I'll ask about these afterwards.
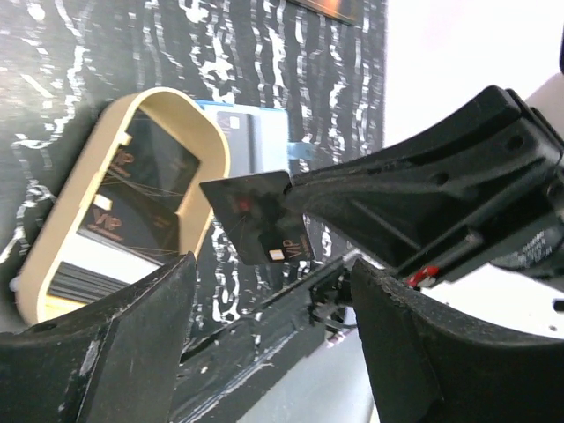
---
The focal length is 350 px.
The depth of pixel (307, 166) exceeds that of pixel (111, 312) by 41.3 centimeters.
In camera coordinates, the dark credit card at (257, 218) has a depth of 21.5 centimeters.
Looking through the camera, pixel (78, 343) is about 6.2 centimeters away.
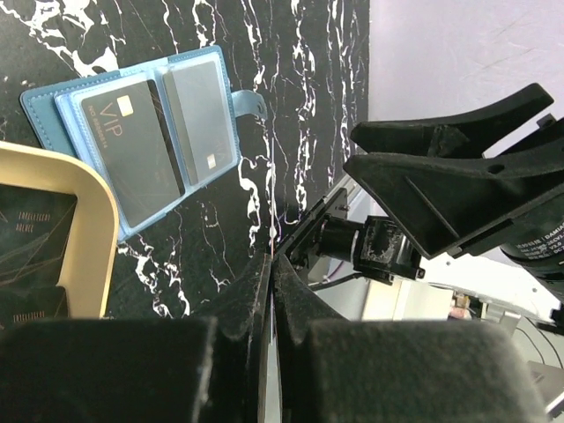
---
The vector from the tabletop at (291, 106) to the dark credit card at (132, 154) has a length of 22.5 centimeters.
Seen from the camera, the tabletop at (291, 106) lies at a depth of 39.8 centimeters.
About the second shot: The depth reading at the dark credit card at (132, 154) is 22.1 centimeters.
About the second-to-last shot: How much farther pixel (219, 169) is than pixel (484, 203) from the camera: 13.7 centimeters.
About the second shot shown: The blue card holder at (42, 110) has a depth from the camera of 17.8 centimeters.
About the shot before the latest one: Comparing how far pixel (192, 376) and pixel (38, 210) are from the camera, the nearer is pixel (38, 210).
